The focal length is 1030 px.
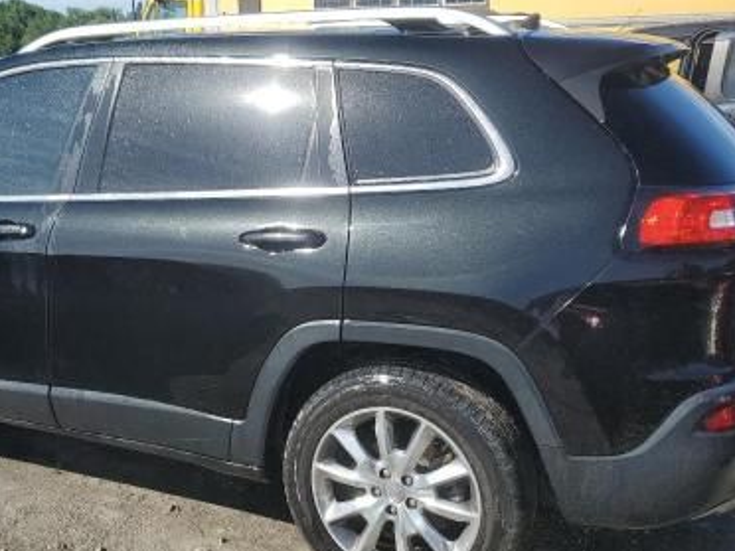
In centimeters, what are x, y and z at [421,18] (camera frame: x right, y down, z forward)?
(17, -81, 329)

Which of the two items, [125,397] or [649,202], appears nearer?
[649,202]

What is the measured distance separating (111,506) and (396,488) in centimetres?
128

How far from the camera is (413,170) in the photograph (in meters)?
3.09

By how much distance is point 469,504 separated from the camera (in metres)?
3.04

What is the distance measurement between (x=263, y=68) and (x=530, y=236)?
3.45 ft

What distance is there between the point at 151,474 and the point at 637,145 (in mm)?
2306

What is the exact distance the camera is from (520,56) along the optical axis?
3086mm

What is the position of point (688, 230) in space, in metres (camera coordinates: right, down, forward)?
(0.86, -0.12, 2.88)

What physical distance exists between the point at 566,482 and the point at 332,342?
30.9 inches

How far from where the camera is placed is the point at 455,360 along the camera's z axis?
306cm

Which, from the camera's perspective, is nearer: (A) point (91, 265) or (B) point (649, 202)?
(B) point (649, 202)

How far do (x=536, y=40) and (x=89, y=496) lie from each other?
2336 millimetres

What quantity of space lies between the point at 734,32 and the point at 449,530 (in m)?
7.82

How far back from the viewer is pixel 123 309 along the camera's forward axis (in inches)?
134

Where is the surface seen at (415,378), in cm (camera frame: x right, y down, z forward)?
(14, 31, 307)

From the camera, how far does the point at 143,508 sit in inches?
150

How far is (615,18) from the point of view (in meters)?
13.6

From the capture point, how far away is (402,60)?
10.4 feet

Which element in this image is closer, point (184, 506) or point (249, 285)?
point (249, 285)

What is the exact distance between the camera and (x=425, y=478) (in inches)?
121
